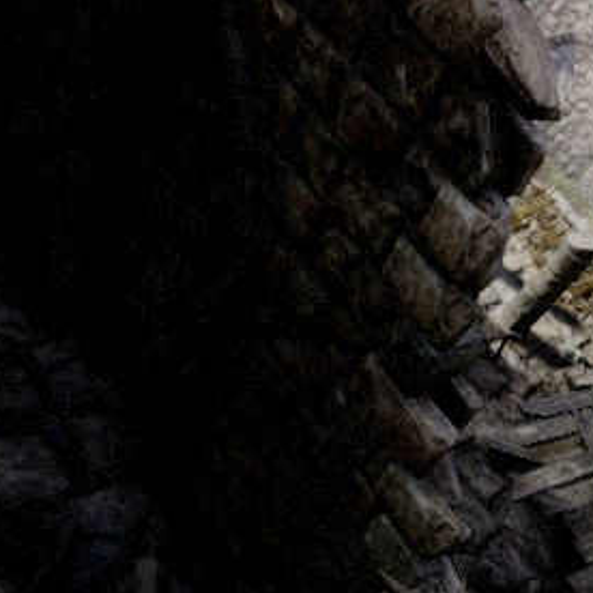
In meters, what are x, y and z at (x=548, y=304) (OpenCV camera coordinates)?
(4.32, 0.13, 11.10)

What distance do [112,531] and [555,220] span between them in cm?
1049

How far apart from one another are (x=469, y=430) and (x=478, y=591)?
271 centimetres

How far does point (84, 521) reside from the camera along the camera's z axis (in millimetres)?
6341

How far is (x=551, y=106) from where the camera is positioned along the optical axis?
378 centimetres

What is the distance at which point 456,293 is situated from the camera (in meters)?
3.96

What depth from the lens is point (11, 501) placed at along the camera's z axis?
6281mm

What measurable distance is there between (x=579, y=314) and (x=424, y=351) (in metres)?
10.4

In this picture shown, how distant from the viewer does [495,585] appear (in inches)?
277

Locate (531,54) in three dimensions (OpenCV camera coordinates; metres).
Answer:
(1.28, -1.29, 3.61)

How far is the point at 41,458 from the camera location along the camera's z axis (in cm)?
666

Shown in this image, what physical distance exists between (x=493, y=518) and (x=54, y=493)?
4989 mm

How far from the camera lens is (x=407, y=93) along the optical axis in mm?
3967

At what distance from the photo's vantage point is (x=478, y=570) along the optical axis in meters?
7.16

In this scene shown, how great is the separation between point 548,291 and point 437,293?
25.2 feet

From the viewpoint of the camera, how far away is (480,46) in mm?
3562

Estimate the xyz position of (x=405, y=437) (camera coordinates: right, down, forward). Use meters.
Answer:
(0.73, 0.93, 4.38)
